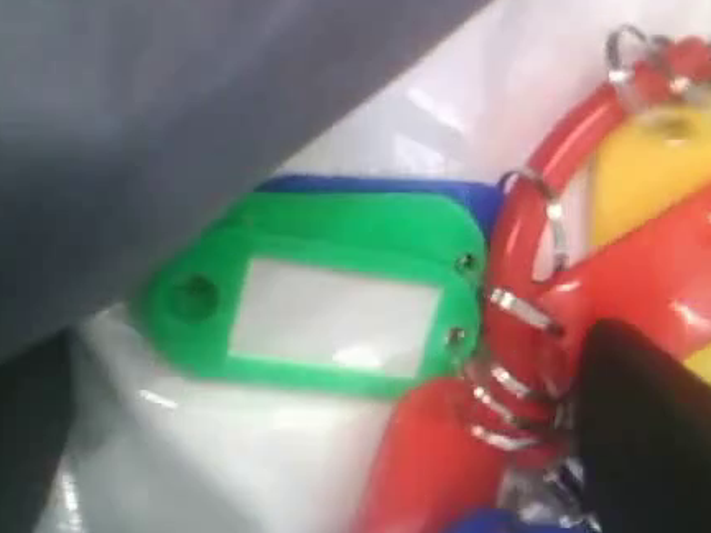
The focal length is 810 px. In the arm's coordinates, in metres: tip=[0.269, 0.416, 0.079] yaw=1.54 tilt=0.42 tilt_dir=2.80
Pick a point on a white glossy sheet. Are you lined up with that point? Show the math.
White glossy sheet: pixel (218, 505)
Spot straight below the gripper: (326, 372)
Gap right in the picture: about -0.016 m
Gap up in the picture: about -0.012 m
Picture right, in the arm's axes = (cos(yaw), sin(yaw)) = (cos(1.54), sin(1.54)) = (0.031, 1.000)
Picture up, in the arm's axes = (-sin(yaw), cos(yaw)) = (-1.000, 0.031)
Move = gap right * picture right + gap up * picture up = -0.016 * (0.031, 1.000) + (-0.012) * (-1.000, 0.031) = (0.012, -0.016) m
Goal = tip + move = (0.269, 0.416) + (0.012, -0.016) = (0.281, 0.400) m
Distance to move = sqrt(0.012^2 + (-0.016)^2) = 0.02000 m
Lined up (within 0.02 m)? 0.02000 >= 0.02, so no
